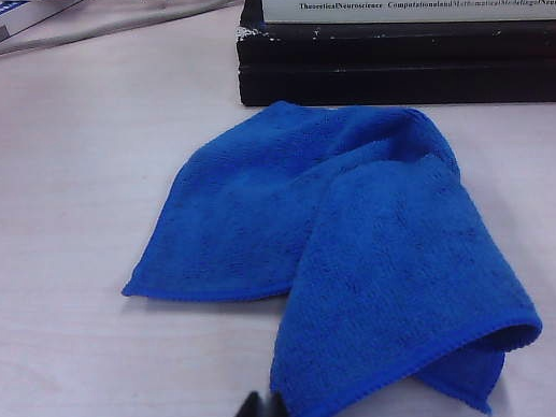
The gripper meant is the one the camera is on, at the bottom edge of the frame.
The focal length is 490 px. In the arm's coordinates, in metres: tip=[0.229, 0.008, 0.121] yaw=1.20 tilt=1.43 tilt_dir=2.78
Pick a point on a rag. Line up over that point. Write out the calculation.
Rag: pixel (357, 243)
Where the gripper would land: below the picture
Offset right in the picture ≈ 0.024 m
Offset up in the picture ≈ 0.098 m
Picture right, in the arm's axes = (cos(yaw), sin(yaw)) = (cos(1.20), sin(1.20)) = (0.362, 0.932)
Picture up, in the arm's axes = (-sin(yaw), cos(yaw)) = (-0.932, 0.362)
Move = offset right × picture right + offset up × picture up = 0.024 × (0.362, 0.932) + 0.098 × (-0.932, 0.362) = (-0.083, 0.058) m
Target = tip + move = (0.229, 0.008) + (-0.083, 0.058) = (0.146, 0.066) m
Distance to move = √((-0.083)² + 0.058²) = 0.101 m
Lined up before moving (within 0.02 m)? 0.101 ≥ 0.02, so no
